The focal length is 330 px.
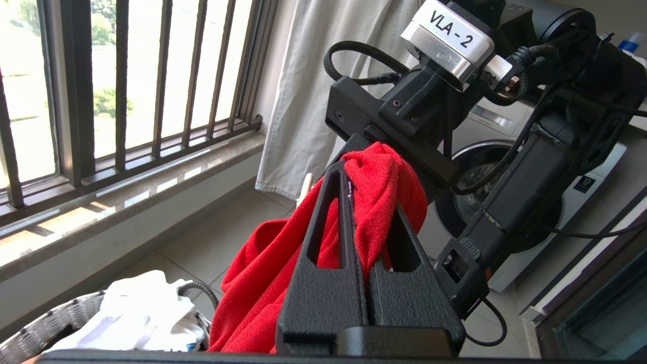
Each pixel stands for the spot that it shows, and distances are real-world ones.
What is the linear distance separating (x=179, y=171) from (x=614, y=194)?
172.7cm

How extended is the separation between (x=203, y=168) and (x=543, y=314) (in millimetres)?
1745

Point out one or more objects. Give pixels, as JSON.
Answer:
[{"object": "washing machine", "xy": [468, 193]}, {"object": "laundry basket", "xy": [34, 329]}]

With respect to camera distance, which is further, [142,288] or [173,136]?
[173,136]

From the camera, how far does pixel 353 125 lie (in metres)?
0.270

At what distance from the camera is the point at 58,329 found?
2.009 feet

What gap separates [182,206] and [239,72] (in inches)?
21.83

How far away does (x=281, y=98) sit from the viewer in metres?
0.877

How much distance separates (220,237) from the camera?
53.28 inches

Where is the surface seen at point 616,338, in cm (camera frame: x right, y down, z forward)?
(120.2, 63.2, 136.0)

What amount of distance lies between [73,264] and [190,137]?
0.536 meters

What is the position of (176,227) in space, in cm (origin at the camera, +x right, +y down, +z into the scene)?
(-55.8, 15.8, 123.7)

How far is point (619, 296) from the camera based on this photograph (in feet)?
4.436

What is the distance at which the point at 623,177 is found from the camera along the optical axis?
133.8 cm

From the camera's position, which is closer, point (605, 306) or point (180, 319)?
point (180, 319)

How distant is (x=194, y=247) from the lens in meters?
1.261

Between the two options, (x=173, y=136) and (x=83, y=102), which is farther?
(x=173, y=136)

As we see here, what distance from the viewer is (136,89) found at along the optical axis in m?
0.936
